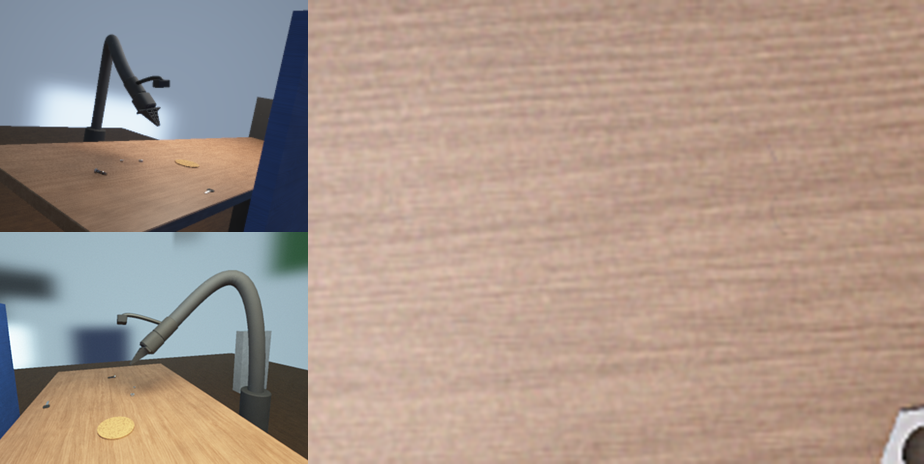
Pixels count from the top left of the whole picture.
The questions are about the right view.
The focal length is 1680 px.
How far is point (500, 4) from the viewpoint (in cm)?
25.3

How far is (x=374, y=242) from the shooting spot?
0.256 m

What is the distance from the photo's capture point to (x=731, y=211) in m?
0.247

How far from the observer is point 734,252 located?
24.6 cm

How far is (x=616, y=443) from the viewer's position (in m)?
0.249
